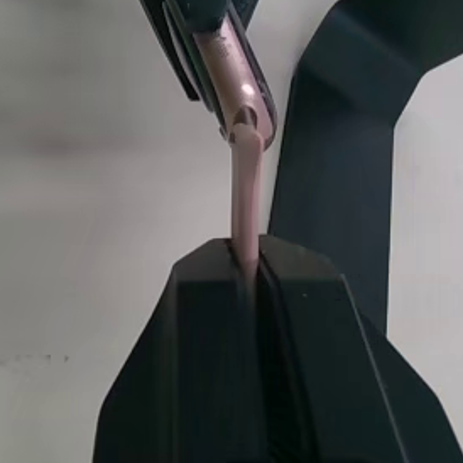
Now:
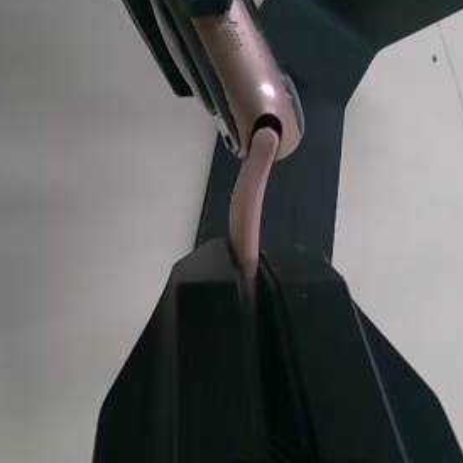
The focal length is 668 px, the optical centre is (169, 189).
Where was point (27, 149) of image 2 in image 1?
[116, 167]
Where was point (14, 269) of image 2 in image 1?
[109, 276]
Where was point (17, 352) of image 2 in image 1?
[115, 352]
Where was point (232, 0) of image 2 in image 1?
moved
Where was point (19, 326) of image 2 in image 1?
[115, 329]
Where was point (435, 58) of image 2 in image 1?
out of view
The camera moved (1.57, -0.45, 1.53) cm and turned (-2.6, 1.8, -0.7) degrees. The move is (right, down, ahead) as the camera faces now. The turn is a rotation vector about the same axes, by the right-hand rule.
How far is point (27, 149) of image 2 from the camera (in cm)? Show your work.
In image 1: (116, 167)
Lens distortion: small
Without the rotation = (116, 167) rotated by (2.6, -1.8, 0.7) degrees = (95, 136)
Disparity in x = 95 - 27 = 68 px
Pixels from centre = 95 - 169 = -74 px
Depth = (focal length * move right - pixels from centre * move ahead) / disparity = (668 * 1.57 - (-74) * 1.53) / 68 = (1048.76 - (-113.22)) / 68 = 1161.98 / 68 = 17.1 cm
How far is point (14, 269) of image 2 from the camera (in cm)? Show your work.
In image 1: (109, 276)
Lens distortion: small
Without the rotation = (109, 276) rotated by (2.6, -1.8, 0.7) degrees = (87, 245)
Disparity in x = 87 - 14 = 73 px
Pixels from centre = 87 - 169 = -82 px
Depth = (focal length * move right - pixels from centre * move ahead) / disparity = (668 * 1.57 - (-82) * 1.53) / 73 = (1048.76 - (-125.46)) / 73 = 1174.22 / 73 = 16.1 cm
